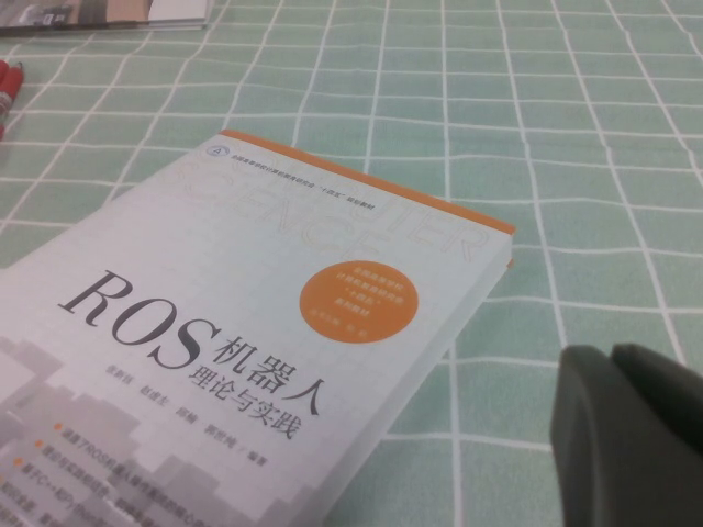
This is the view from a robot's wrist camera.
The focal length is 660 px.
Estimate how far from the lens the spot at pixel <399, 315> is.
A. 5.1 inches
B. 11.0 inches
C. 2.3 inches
B
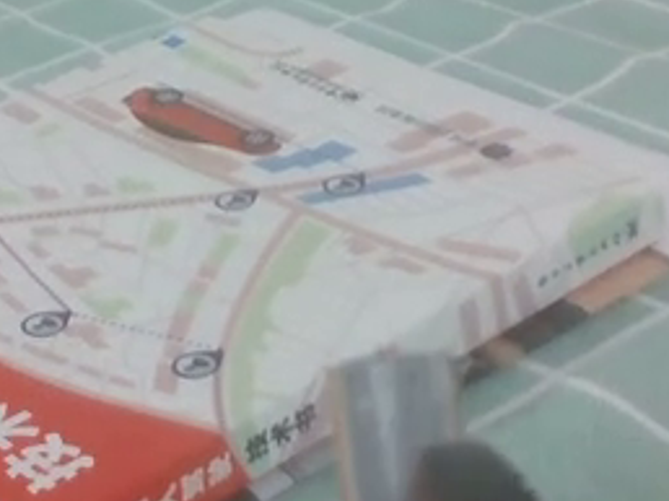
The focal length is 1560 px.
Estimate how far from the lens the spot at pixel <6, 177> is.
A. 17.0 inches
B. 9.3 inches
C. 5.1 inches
A
